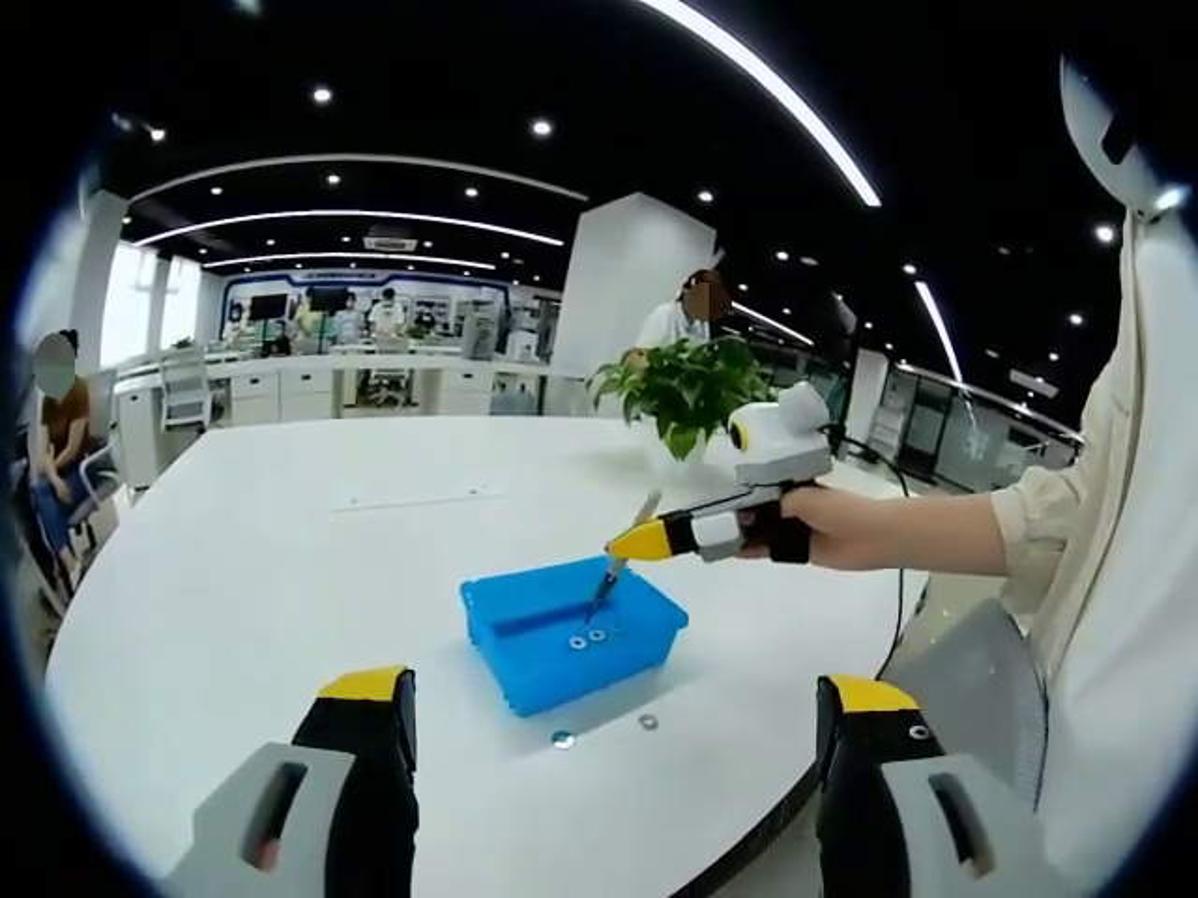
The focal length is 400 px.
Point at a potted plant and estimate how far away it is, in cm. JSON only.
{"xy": [684, 384], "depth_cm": 73.8}
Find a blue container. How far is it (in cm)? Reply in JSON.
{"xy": [526, 616], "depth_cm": 35.3}
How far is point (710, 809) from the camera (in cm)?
19.5
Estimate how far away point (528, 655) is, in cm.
31.1
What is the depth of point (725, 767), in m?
0.23
